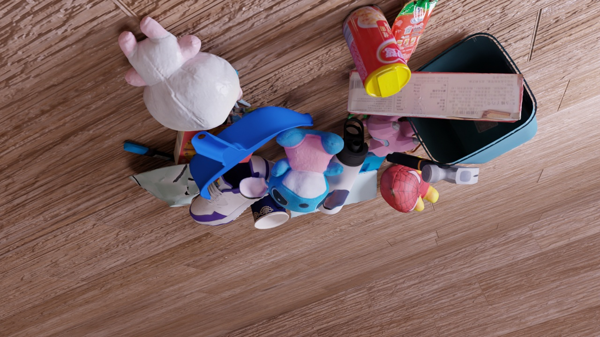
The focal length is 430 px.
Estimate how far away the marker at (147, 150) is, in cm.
79.8
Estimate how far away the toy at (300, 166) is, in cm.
86.0
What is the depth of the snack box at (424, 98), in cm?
71.7
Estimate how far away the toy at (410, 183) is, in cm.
113.7
